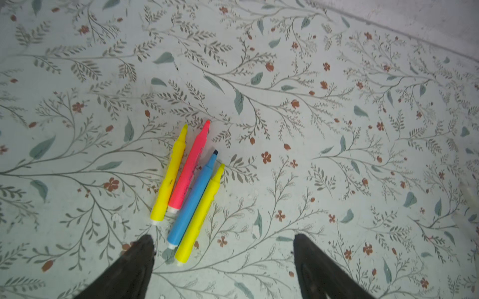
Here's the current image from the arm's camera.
### Were the blue pen at (175, 236) dragged directly toward the gripper, would it drift right or left in this view?
right

### Would the pink pen at (180, 190) survive a crop that discards everything to the left of the gripper?
no

